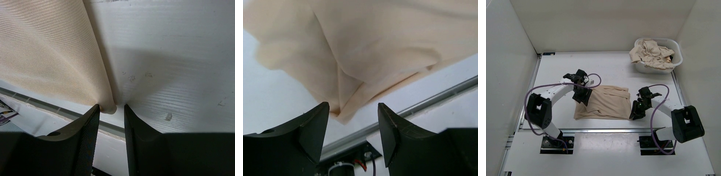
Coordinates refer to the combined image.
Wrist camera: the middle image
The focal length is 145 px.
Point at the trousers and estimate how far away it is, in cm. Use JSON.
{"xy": [382, 44], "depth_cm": 17.5}
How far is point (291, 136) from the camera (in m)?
0.071
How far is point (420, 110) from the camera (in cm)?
29.6
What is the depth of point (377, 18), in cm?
15.3
